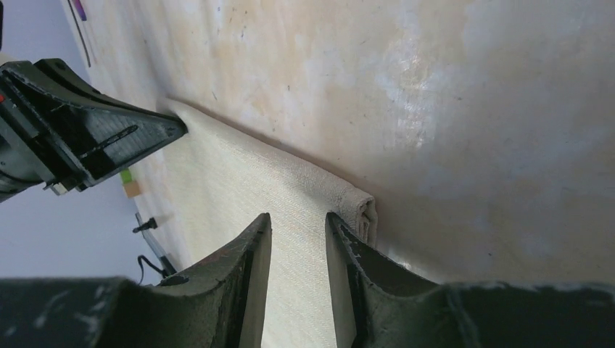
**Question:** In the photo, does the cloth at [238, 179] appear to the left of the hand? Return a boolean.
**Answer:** True

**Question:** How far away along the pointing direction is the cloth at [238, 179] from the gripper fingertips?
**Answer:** The cloth at [238, 179]: 0.057m.

